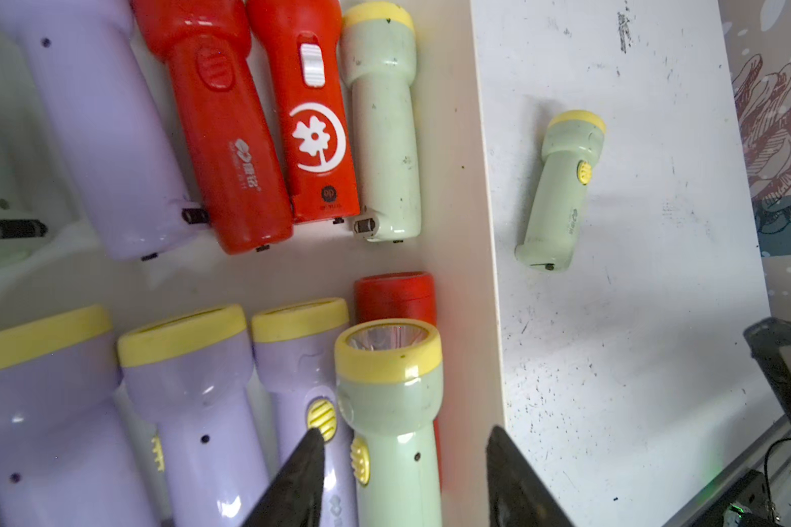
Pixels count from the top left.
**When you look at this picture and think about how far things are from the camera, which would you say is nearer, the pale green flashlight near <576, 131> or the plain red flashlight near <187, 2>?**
the plain red flashlight

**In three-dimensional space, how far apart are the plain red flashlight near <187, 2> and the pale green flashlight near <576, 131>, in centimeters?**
25.8 centimeters

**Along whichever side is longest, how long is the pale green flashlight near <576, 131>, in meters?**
0.123 meters

